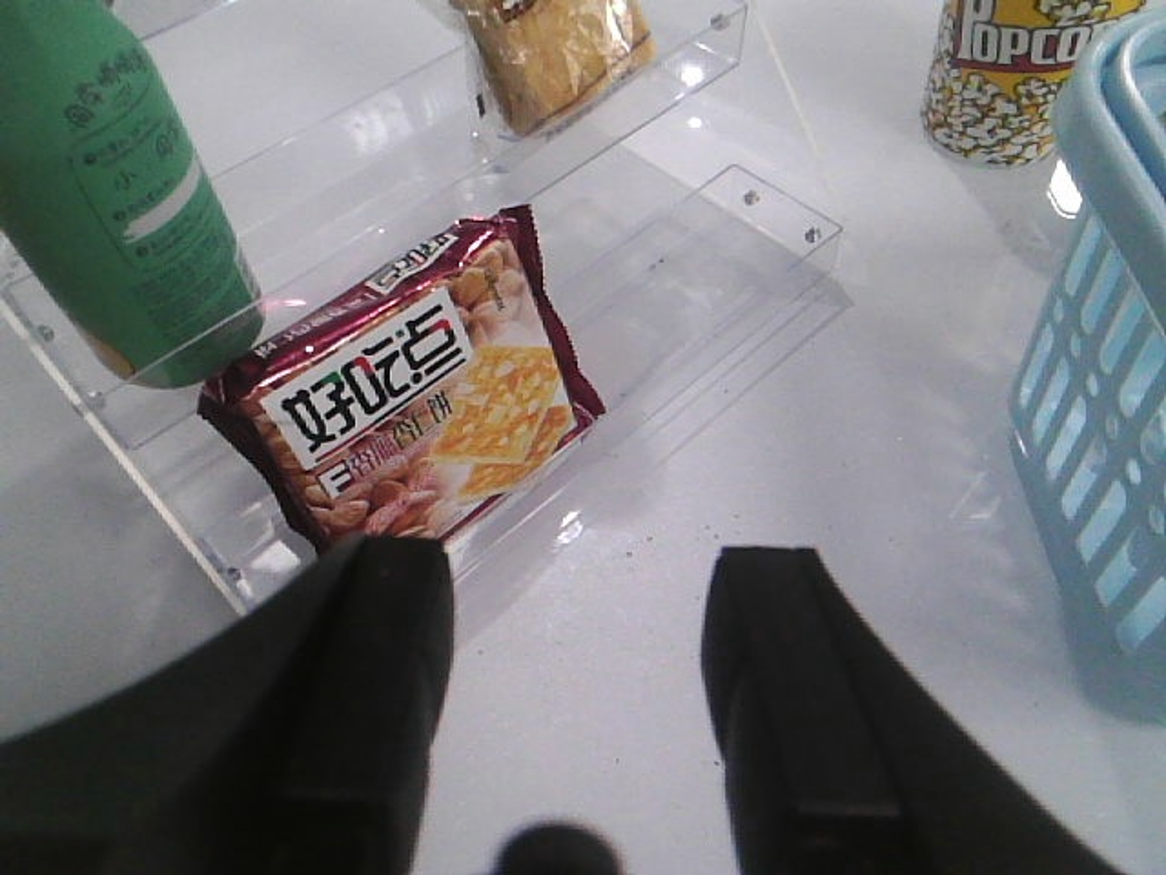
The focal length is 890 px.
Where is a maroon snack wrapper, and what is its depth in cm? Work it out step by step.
Location: (423, 396)
Edge pixels: (273, 492), (554, 312)
Apparent size = √((554 − 273)² + (492 − 312)²) = 334 px
True size ≈ 13.7 cm
Depth = focal length × true size ÷ apparent size = 890 × 13.7 ÷ 334 = 36.5 cm
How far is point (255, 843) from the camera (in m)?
0.075
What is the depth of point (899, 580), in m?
0.394
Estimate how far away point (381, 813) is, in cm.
7.5
